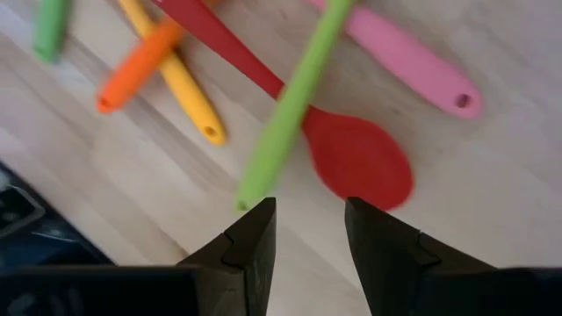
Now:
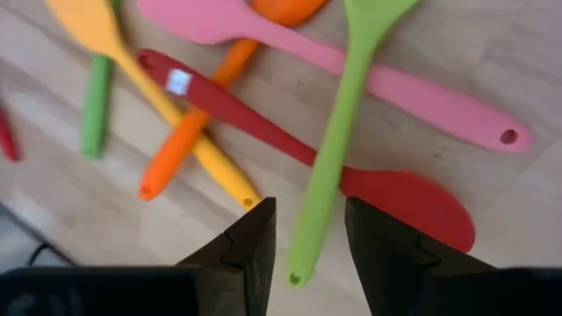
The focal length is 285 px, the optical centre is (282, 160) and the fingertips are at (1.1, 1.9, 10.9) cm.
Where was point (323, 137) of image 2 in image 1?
[293, 73]
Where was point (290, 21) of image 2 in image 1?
out of view
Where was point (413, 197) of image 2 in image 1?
[366, 144]
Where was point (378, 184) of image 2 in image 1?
[336, 126]
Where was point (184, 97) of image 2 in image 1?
[160, 6]
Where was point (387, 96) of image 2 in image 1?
[363, 41]
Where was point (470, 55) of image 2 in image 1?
[449, 15]
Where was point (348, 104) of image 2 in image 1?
[322, 44]
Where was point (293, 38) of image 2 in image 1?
out of view
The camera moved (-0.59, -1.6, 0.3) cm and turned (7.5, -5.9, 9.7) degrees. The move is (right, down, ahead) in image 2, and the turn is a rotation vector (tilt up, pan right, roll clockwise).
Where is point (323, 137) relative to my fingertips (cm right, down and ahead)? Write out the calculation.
Match in image 1: (293, 73)
Lens distortion: small
With the camera's turn undone = (293, 73) rotated by (-7.5, 5.9, -9.7) degrees = (310, 109)
Shift in y = 109 - 137 = -28 px
Pixels from centre = 109 - 160 = -51 px
Depth = (focal length * move down - pixels from centre * move ahead) / shift = (285 * (-1.6) - (-51) * 0.3) / (-28) = (-456 - (-15.3)) / (-28) = -440.7 / (-28) = 15.7 cm
Right of the camera = (x - centre x) * depth / focal length = (323 - 282) * 15.7 / 285 = 2.3 cm
Down from the camera = (y - centre y) * depth / focal length = (137 - 160) * 15.7 / 285 = -1.3 cm
From the fingertips = (right, down, depth) - fingertips = (2.3, -1.3, 15.7) - (1.1, 1.9, 10.9) = (1.2, -3.2, 4.8) cm
Between the fingers? no
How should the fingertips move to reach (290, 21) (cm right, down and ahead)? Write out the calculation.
Match in image 1: out of view, so can't triangulate
Estimated depth ~ 14.1 cm
Right of the camera = (x - centre x) * depth / focal length = (290 - 282) * 14.1 / 285 = 0.4 cm
Down from the camera = (y - centre y) * depth / focal length = (21 - 160) * 14.1 / 285 = -6.9 cm
From the fingertips = (right, down, depth) - fingertips = (0.4, -6.9, 14.1) - (1.1, 1.9, 10.9) = (-0.7, -8.8, 3.2) cm
Between the fingers? no
